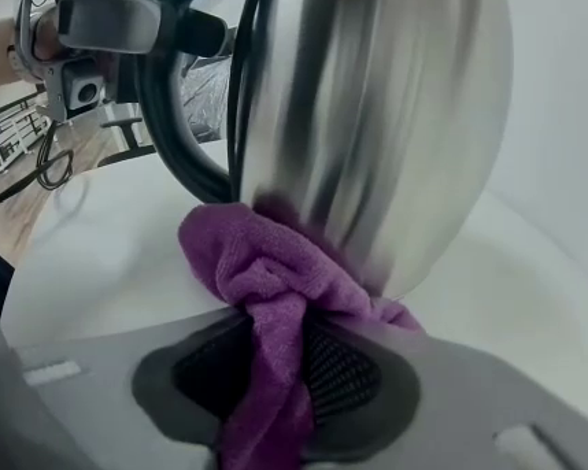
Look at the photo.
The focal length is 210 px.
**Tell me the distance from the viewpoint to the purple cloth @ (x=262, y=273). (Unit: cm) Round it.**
10 cm

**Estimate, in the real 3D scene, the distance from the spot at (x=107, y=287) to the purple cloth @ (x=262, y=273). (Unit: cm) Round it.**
14 cm

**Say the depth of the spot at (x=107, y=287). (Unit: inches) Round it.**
5 in

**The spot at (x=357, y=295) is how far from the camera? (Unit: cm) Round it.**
11 cm

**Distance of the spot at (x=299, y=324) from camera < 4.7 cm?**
no

